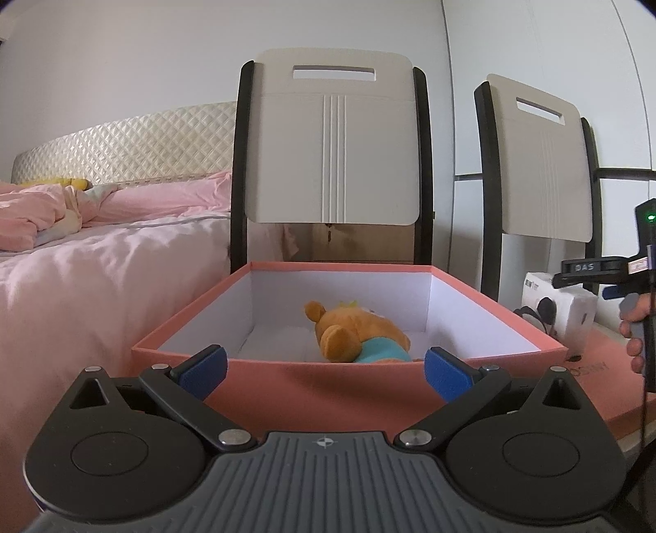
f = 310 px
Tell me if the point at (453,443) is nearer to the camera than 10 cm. yes
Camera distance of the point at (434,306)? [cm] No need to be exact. roughly 47 cm
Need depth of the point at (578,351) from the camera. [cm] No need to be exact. roughly 31 cm
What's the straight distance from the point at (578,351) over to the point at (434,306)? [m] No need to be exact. roughly 0.24 m
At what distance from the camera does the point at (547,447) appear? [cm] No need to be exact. roughly 5 cm
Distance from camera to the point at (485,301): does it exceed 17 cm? yes
